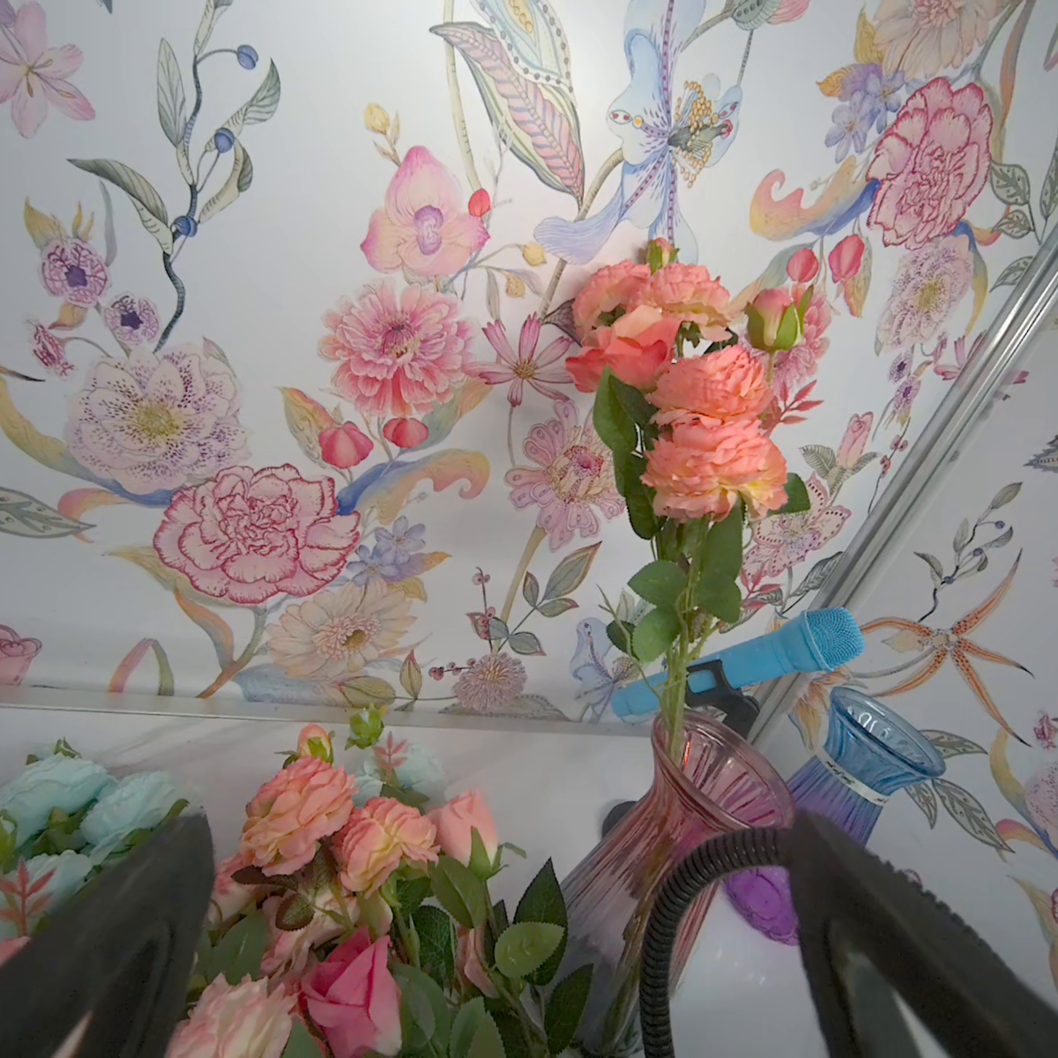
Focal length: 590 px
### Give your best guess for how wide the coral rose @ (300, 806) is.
4.5 centimeters

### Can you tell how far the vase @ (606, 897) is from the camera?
39.7 centimeters

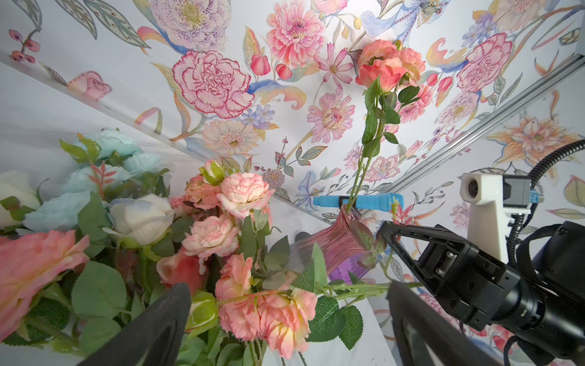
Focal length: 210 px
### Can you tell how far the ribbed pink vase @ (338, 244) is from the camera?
37.3 centimeters

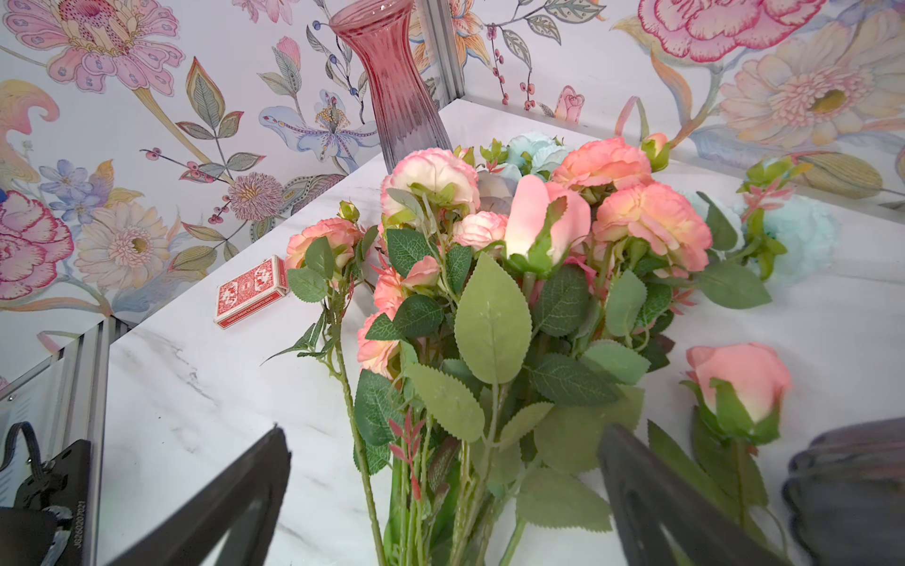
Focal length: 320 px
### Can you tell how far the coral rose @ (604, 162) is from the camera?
23.7 centimeters

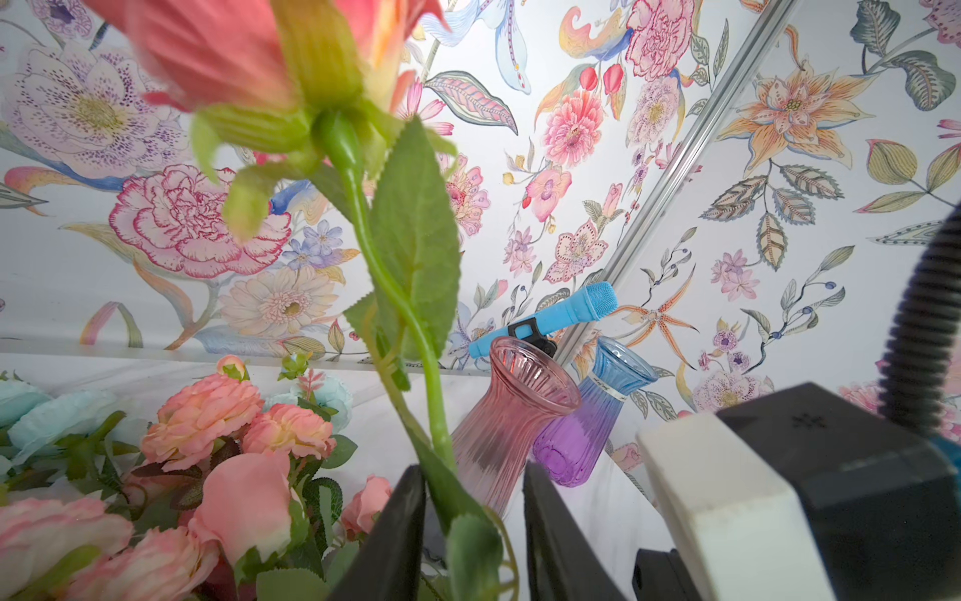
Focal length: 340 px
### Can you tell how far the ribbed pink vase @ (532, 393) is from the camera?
28.5 centimeters

